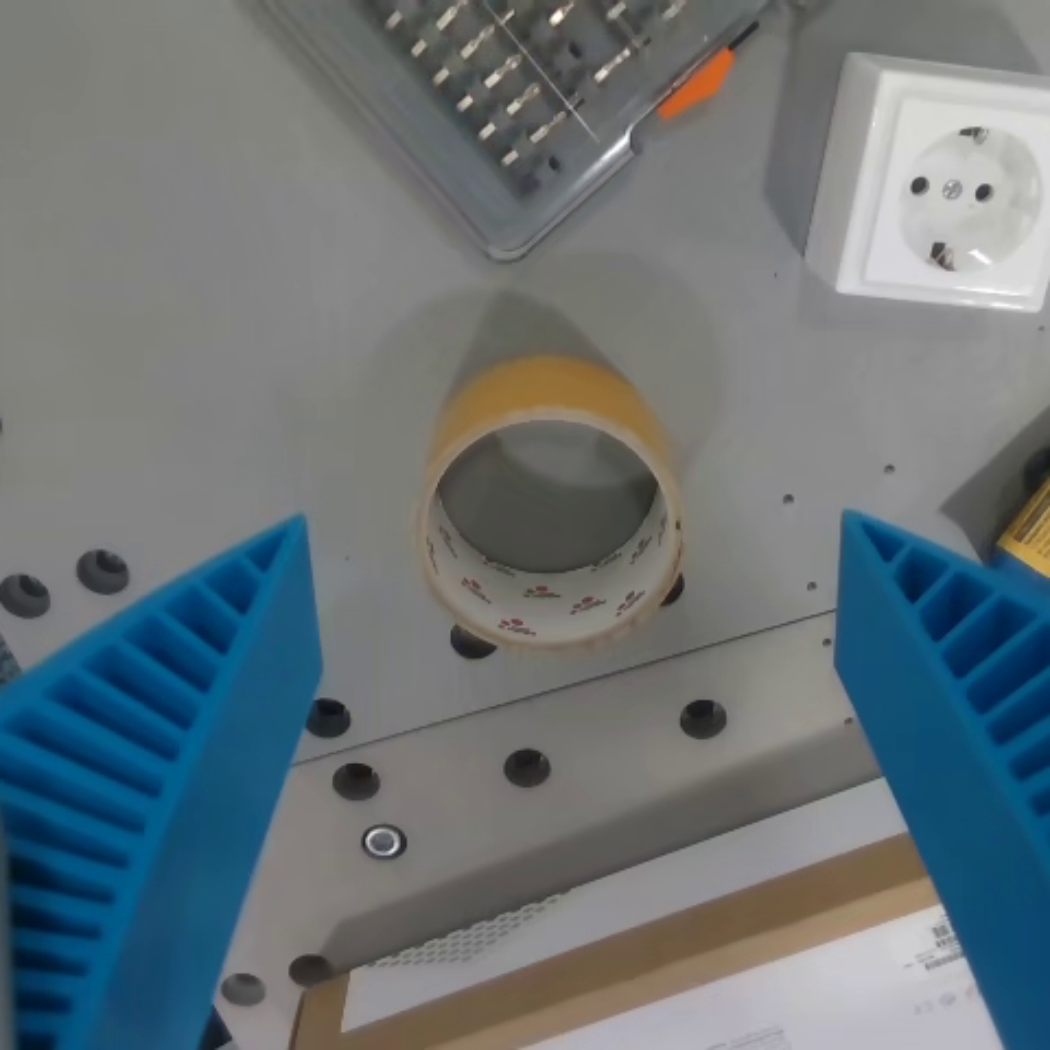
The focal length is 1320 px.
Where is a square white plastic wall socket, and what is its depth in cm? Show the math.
Position in the image: (950, 165)
Endpoints: (925, 300), (972, 68)
Size in pixels = sqrt((972 - 925)^2 + (300 - 68)^2) = 237 px
Physical size: about 6.4 cm
Depth = focal length * physical size / size in pixels = 1320 * 6.4 / 237 = 35.6 cm
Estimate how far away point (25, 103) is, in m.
0.398
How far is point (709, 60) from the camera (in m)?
0.383
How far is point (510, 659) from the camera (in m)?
0.490
